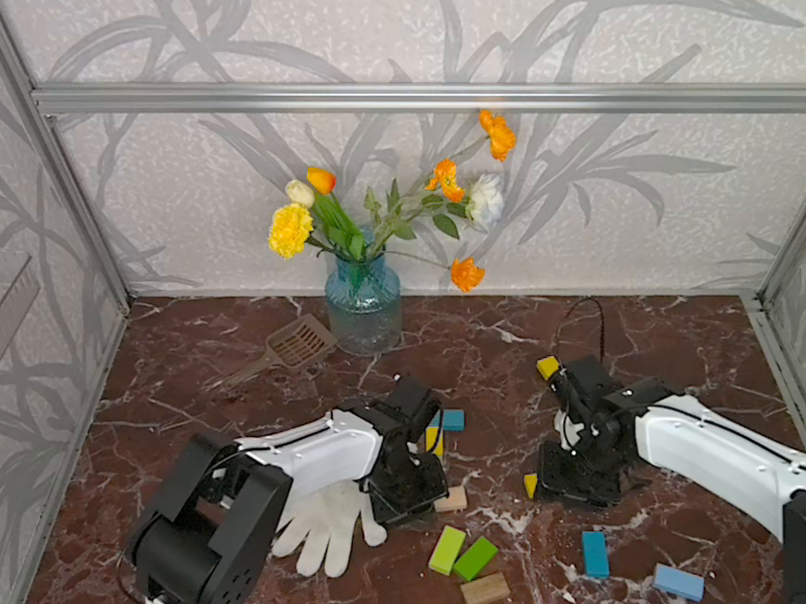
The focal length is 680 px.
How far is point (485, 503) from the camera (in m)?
0.973
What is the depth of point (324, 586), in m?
0.897
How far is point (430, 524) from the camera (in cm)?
89.7
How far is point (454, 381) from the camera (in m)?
1.118
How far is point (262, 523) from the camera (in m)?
0.516
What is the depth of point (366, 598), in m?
0.888
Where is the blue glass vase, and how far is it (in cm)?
(366, 323), 106.5 cm
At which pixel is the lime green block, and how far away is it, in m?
(450, 541), 0.925 m
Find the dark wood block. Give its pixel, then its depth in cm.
(491, 588), 88.2 cm
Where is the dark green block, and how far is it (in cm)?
(474, 562), 90.7 cm
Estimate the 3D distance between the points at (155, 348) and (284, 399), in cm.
26.2
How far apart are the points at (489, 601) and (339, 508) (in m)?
0.242
